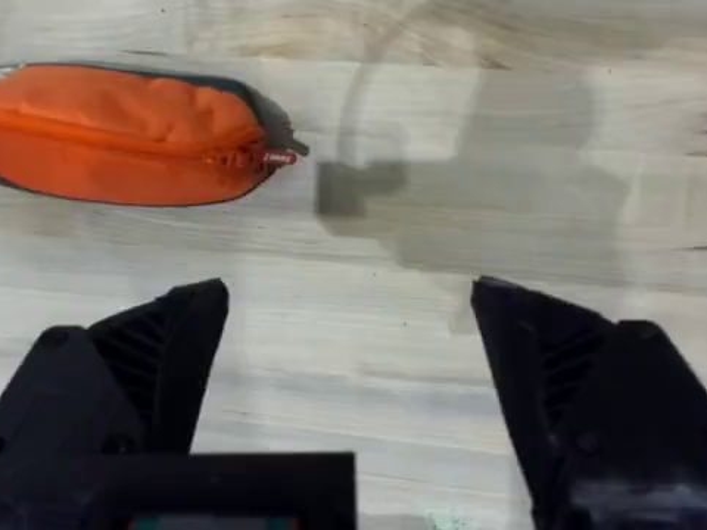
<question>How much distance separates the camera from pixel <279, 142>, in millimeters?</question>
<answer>364mm.</answer>
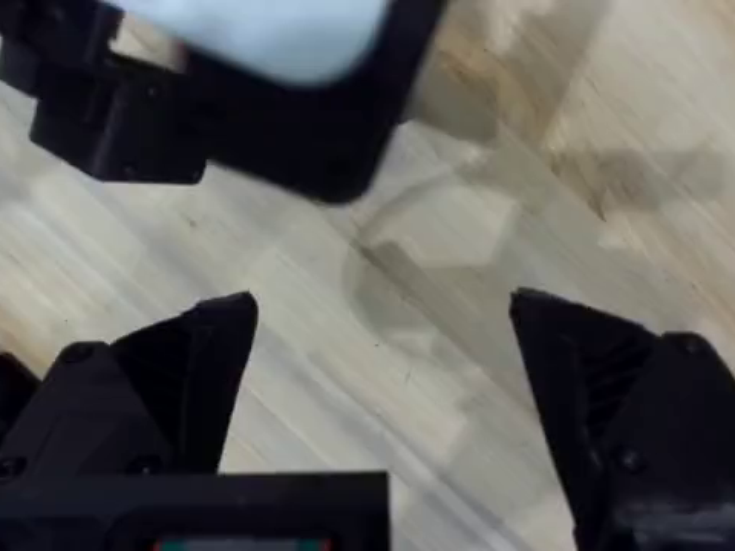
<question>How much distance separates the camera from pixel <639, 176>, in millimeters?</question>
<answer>373mm.</answer>
